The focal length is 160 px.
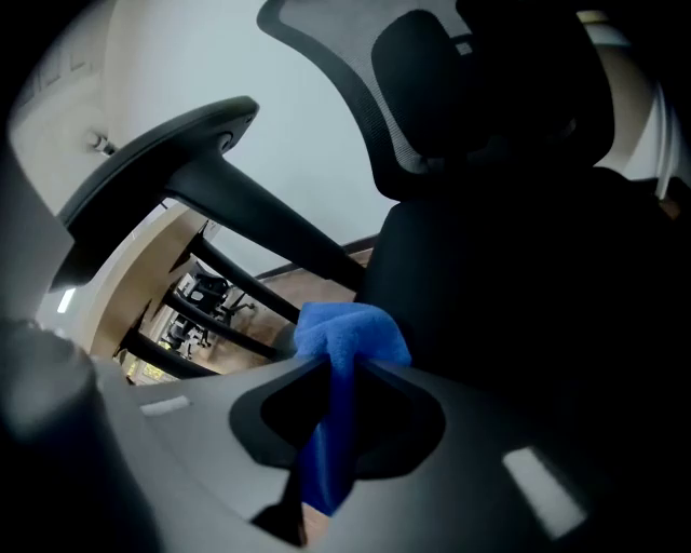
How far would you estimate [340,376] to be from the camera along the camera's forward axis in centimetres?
9.4

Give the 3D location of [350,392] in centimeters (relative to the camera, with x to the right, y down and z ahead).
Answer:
(0.2, 7.8, 9.3)

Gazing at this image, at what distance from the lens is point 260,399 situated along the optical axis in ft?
0.16

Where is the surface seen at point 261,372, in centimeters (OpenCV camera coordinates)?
(-4.1, 4.7, 6.7)

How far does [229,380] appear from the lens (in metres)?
0.05

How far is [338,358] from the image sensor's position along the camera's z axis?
0.317 feet

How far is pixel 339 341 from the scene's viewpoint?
0.328ft

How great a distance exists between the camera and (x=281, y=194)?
0.81 meters

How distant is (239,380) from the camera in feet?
0.18

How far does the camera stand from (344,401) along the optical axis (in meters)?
0.09

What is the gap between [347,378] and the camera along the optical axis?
94 mm
